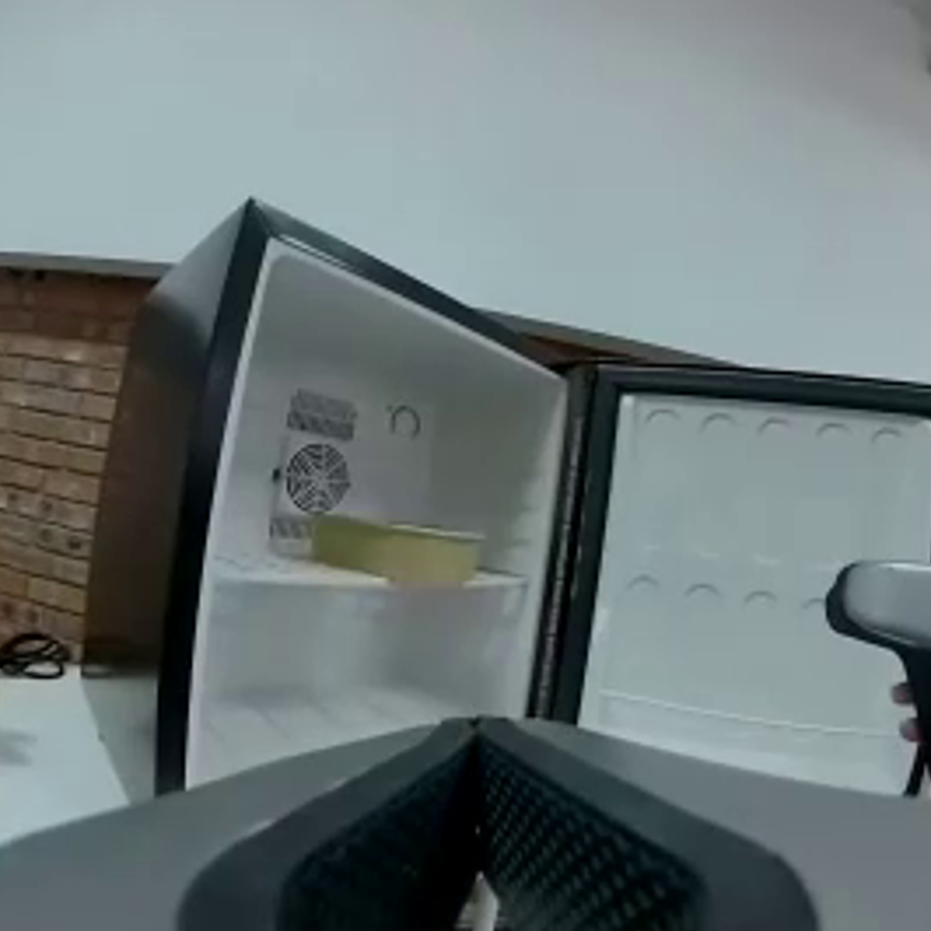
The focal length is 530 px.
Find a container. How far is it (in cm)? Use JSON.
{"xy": [393, 547], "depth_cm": 44.6}
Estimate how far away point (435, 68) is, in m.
1.01
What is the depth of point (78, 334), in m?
1.00
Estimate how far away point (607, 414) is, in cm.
56.2
